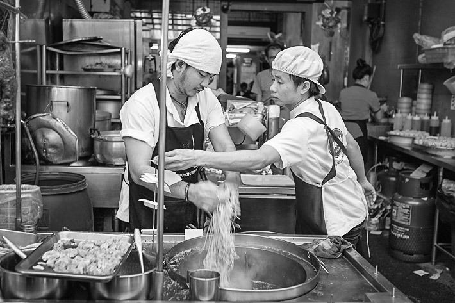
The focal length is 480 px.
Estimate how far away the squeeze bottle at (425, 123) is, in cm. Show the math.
Edge pixels: (425, 113), (425, 131)
True size ≈ 23.0 cm
Apparent size = 131 − 113 = 18 px
Depth = focal length × true size / apparent size = 480 × 23.0 / 18 = 613.3 cm
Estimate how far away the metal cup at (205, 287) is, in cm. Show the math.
Edge pixels: (187, 285), (219, 285)
True size ≈ 9.5 cm
Apparent size = 219 − 187 = 32 px
Depth = focal length × true size / apparent size = 480 × 9.5 / 32 = 142.5 cm
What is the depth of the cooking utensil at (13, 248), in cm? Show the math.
Edge pixels: (2, 237), (25, 258)
True size ≈ 10.3 cm
Apparent size = √((25 − 2)² + (258 − 237)²) = 31 px
Depth = focal length × true size / apparent size = 480 × 10.3 / 31 = 159.5 cm
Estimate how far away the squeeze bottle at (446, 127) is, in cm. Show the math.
Edge pixels: (446, 115), (445, 136)
True size ≈ 25.1 cm
Apparent size = √((446 − 445)² + (136 − 115)²) = 21 px
Depth = focal length × true size / apparent size = 480 × 25.1 / 21 = 573.7 cm
